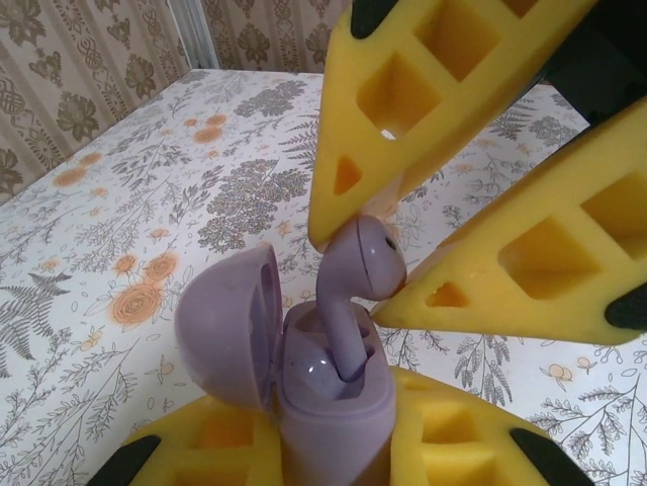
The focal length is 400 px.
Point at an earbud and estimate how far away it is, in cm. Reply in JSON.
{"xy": [362, 265], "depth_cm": 6.5}
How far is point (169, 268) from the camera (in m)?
0.36
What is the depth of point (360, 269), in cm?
6.5
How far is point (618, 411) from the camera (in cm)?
23.6
